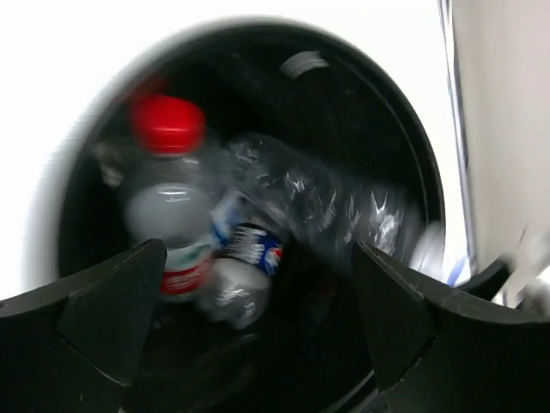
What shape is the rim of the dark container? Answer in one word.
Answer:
Round
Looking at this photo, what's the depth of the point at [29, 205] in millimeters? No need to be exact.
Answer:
Roughly 357 mm from the viewpoint.
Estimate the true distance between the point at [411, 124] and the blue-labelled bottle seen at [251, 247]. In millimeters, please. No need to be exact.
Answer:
Straight line: 175 mm.
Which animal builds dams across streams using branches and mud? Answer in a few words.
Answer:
The beaver
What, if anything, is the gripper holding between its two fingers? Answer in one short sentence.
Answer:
The gripper isn't holding anything between its fingers.
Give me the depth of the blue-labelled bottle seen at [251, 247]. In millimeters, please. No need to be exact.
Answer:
It's about 323 mm away.
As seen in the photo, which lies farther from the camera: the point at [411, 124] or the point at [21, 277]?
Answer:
The point at [21, 277] sits farther back.
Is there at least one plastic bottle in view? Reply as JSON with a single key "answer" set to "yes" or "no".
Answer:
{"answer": "yes"}
